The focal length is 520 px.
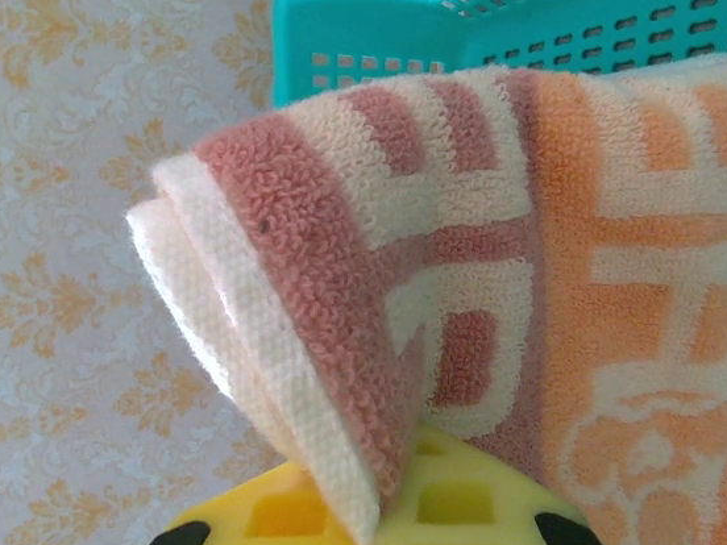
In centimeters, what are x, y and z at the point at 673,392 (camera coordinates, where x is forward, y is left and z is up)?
(10.9, -6.6, -2.6)

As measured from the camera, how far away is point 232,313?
0.202 ft

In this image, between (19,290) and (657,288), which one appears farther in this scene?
(19,290)

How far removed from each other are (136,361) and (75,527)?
112mm

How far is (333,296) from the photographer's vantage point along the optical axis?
0.07 m

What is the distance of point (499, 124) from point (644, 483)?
85 mm

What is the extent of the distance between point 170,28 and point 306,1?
3.16 inches

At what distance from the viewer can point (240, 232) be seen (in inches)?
2.43

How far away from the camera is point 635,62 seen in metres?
0.22

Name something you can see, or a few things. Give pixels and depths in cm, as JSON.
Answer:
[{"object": "teal basket", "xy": [545, 0], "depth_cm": 23.7}, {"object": "towel", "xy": [480, 277], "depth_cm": 8.9}]

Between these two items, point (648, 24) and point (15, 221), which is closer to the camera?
point (648, 24)

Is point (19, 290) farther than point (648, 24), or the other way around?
point (19, 290)

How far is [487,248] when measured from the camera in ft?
0.29

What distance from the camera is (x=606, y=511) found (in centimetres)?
11.1

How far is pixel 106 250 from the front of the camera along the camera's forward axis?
28.9cm

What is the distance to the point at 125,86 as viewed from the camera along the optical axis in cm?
27.2

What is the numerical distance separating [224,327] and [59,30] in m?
0.26

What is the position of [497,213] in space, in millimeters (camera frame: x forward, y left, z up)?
(87, -23, 10)
